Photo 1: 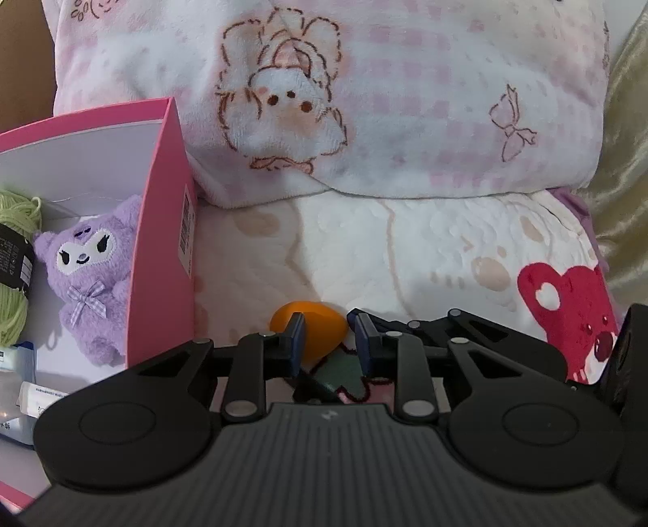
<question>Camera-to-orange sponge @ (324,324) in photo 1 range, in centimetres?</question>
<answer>Approx. 17.8 cm.</answer>
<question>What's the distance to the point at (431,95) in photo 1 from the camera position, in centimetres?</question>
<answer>Approx. 20.9 cm.</answer>
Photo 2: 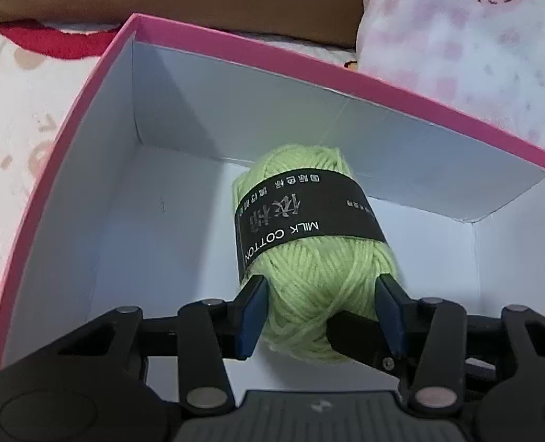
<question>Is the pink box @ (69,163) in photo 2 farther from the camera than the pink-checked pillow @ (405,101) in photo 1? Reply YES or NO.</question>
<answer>NO.</answer>
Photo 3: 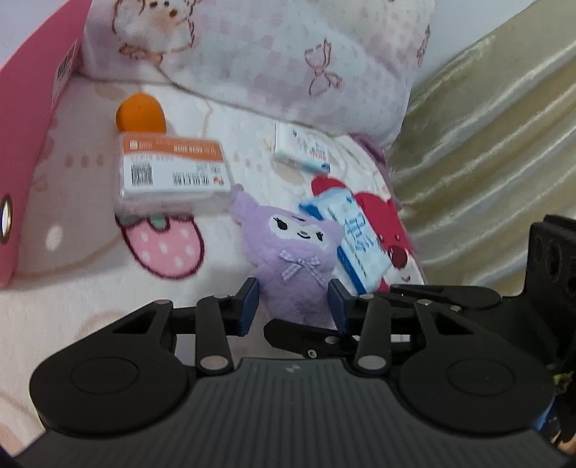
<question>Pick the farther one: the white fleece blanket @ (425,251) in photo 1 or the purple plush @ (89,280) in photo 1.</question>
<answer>The white fleece blanket.</answer>
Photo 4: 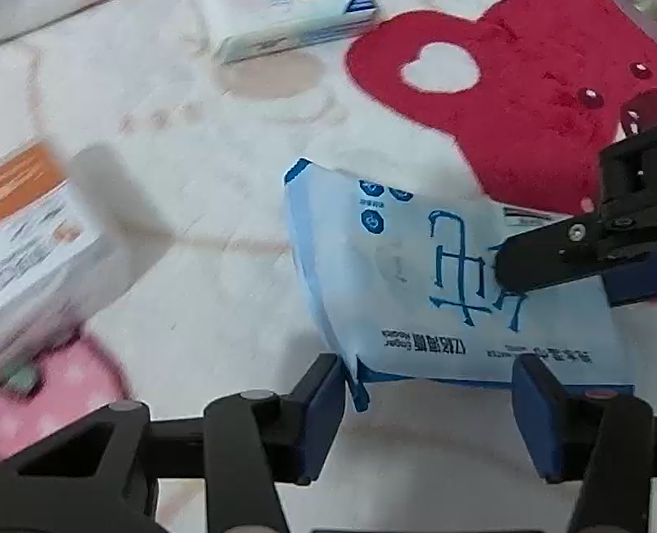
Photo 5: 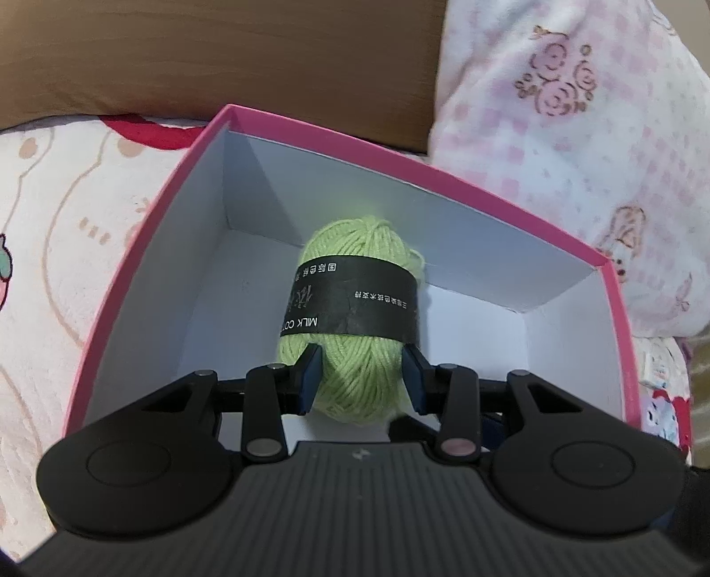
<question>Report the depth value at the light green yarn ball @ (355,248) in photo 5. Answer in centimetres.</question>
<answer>Approx. 17.7 cm.</answer>
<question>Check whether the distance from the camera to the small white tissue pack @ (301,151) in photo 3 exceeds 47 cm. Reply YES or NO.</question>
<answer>NO.</answer>
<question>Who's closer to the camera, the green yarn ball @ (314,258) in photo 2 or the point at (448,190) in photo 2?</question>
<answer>The green yarn ball @ (314,258) in photo 2.</answer>
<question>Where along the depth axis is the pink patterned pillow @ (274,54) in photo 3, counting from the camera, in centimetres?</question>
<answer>Approx. 26.2 cm.</answer>
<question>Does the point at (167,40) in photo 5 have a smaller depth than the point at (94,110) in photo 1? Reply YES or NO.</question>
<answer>NO.</answer>
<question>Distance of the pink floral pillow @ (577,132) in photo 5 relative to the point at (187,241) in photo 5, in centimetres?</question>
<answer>Approx. 28.6 cm.</answer>
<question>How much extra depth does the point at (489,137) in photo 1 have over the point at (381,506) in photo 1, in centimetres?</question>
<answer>Approx. 19.9 cm.</answer>
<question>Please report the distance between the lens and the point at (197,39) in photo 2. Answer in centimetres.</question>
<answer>Approx. 17.1 cm.</answer>
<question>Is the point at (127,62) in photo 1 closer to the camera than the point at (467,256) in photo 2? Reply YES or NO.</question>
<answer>YES.</answer>
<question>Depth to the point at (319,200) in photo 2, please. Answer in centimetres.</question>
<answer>Approx. 15.9 cm.</answer>
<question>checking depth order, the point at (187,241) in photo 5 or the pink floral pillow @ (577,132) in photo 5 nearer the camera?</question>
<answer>The point at (187,241) in photo 5.</answer>
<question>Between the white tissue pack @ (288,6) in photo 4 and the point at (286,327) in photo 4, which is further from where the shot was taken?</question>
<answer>The white tissue pack @ (288,6) in photo 4.</answer>
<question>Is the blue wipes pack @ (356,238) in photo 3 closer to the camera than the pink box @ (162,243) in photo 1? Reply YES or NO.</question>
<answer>NO.</answer>
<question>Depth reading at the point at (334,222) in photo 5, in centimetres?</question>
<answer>Approx. 19.3 cm.</answer>
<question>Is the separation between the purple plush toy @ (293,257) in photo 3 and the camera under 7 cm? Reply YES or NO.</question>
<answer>NO.</answer>
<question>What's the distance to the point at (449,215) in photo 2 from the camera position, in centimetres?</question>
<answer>Approx. 29.5 cm.</answer>
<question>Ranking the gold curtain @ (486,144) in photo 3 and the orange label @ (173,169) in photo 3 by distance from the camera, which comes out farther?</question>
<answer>The gold curtain.</answer>
